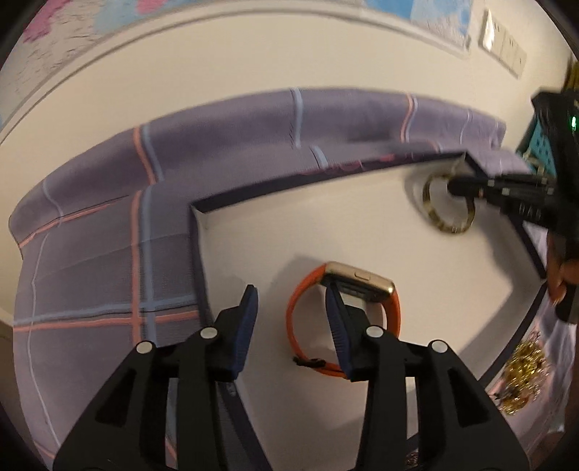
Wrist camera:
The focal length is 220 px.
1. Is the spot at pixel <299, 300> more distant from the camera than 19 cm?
No.
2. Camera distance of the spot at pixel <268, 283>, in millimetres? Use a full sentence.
The camera sees the spot at pixel <268, 283> at a depth of 136 mm.
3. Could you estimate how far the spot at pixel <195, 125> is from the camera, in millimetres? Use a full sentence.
In camera coordinates, the spot at pixel <195, 125> has a depth of 175 mm.
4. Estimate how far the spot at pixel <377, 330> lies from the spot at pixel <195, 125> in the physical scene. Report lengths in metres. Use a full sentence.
The direct distance between the spot at pixel <195, 125> and the spot at pixel <377, 330> works out to 0.210 m.
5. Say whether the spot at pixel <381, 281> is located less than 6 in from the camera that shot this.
Yes.
